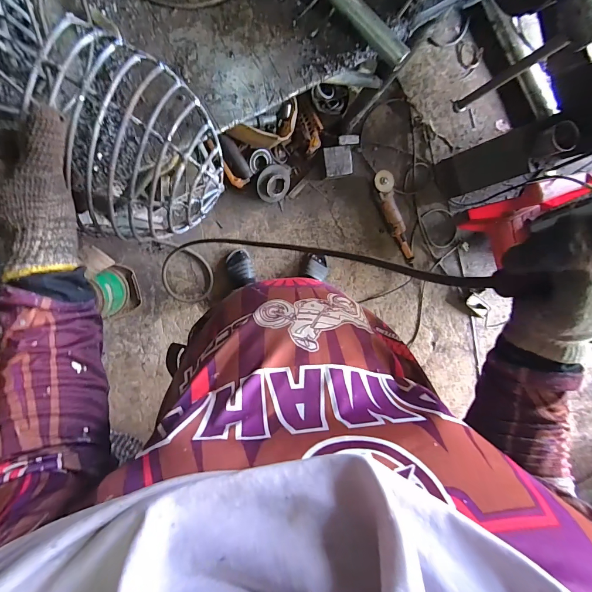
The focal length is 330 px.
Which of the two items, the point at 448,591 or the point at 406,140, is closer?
the point at 448,591

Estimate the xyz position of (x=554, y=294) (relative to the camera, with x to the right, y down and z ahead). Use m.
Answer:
(0.213, -0.001, 0.269)

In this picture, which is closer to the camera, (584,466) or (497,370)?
(497,370)

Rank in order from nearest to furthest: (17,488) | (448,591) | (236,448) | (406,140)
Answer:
1. (448,591)
2. (236,448)
3. (17,488)
4. (406,140)

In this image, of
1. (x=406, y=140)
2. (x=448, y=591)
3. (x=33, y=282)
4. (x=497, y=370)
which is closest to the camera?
(x=448, y=591)

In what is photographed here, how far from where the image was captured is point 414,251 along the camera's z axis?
138.0cm

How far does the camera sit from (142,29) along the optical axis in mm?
374

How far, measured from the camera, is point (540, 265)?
0.839ft

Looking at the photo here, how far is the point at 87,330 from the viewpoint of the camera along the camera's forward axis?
344 mm

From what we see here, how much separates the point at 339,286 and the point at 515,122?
1.00 meters

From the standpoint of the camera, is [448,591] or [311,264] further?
[311,264]

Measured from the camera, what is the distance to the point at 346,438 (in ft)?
0.72

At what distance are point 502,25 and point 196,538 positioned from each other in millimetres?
1681

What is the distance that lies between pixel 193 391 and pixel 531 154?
50.95 inches

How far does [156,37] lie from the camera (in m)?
0.38

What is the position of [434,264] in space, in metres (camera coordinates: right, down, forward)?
(0.582, -0.132, 1.378)

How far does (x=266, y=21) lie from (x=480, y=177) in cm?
112.1

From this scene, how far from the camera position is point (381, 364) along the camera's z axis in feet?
1.08

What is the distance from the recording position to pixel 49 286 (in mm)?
305

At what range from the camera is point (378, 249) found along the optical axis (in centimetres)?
137.4

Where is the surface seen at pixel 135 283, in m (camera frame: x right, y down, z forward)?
(-0.621, -0.047, 1.272)

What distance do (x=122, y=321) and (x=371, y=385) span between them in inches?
48.94

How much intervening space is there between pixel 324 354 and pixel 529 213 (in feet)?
4.03
